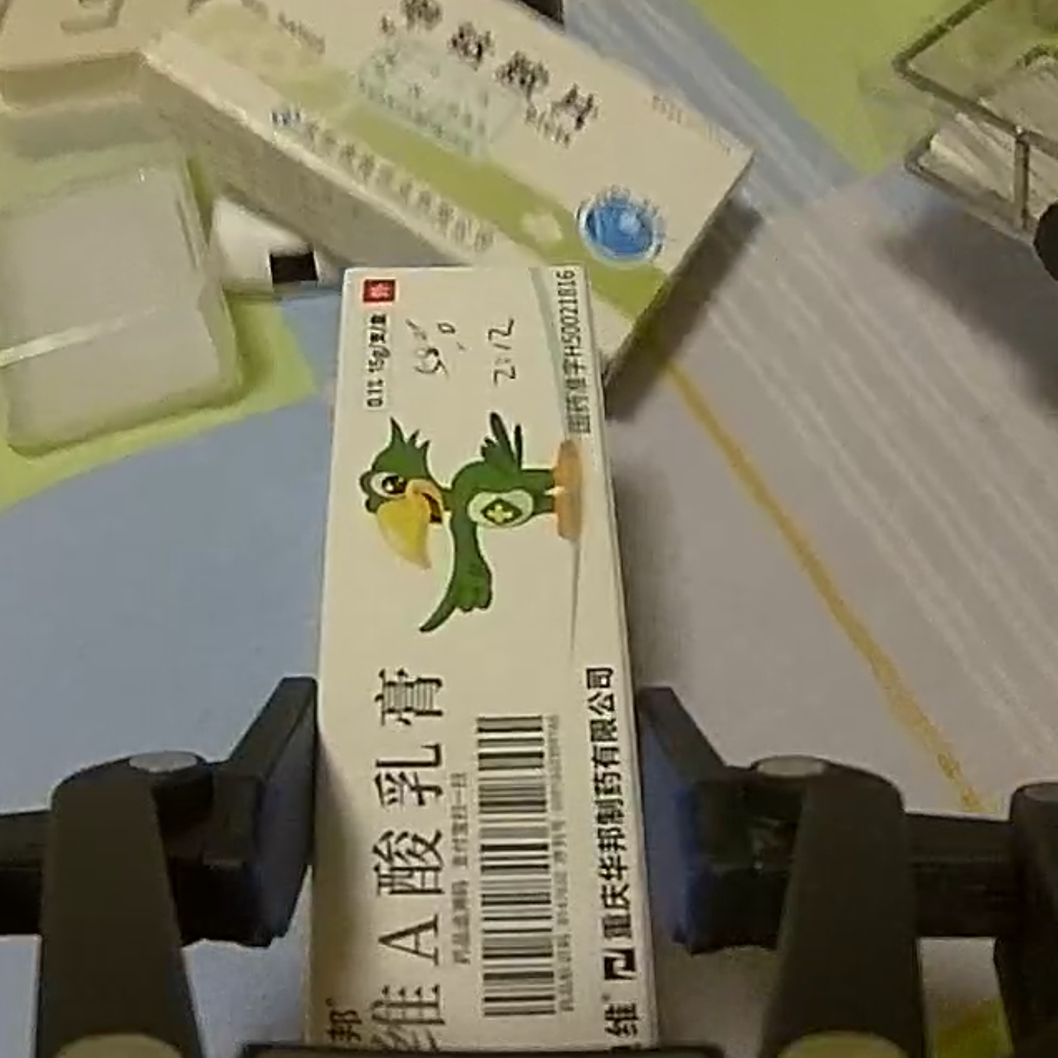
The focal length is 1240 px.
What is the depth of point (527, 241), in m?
0.245
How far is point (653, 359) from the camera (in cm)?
26.6
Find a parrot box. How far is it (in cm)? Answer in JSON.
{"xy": [479, 899], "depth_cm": 12.8}
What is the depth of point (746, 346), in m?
0.267
